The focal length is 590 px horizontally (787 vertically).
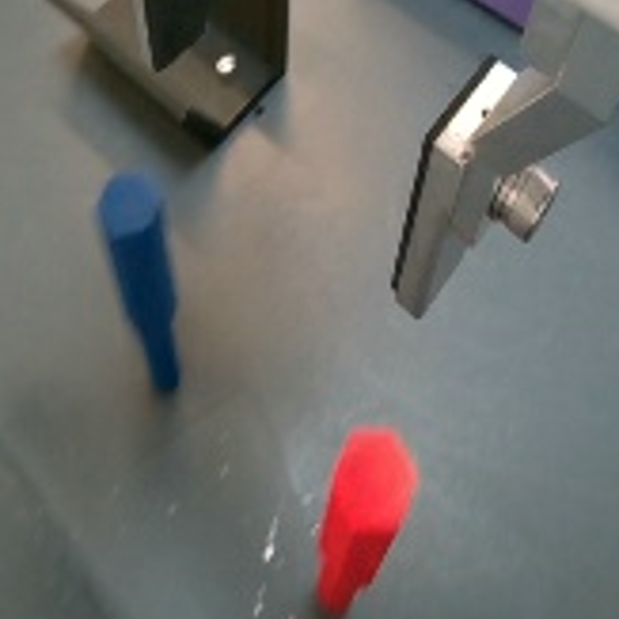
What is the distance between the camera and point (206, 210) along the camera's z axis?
0.32m

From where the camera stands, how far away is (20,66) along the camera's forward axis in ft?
1.17

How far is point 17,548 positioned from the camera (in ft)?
0.74

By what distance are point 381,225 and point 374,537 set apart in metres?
0.18

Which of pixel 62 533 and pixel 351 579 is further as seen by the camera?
pixel 62 533

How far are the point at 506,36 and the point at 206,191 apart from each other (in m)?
0.21

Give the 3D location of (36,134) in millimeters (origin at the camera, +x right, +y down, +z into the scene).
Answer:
(-163, -78, 336)

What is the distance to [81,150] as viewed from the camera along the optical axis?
333 millimetres

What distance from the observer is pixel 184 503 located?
0.848ft

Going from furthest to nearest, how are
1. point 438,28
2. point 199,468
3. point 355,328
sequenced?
point 438,28, point 355,328, point 199,468

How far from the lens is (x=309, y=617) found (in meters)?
0.24

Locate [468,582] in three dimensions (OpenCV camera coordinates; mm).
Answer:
(65, 84, 255)

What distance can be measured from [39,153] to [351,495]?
0.26 m

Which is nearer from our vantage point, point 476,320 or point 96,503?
point 96,503

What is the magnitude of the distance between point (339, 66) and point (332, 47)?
14 millimetres

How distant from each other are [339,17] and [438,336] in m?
0.18

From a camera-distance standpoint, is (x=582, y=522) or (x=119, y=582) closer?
(x=119, y=582)

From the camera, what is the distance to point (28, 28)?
371mm

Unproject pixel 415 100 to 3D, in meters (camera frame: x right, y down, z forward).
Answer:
(0.064, -0.096, 0.362)

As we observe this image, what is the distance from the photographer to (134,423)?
271mm

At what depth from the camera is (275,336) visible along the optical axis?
11.56 inches

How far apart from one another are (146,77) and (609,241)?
256 millimetres

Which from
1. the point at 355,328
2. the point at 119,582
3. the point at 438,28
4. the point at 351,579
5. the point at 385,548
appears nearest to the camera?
the point at 385,548
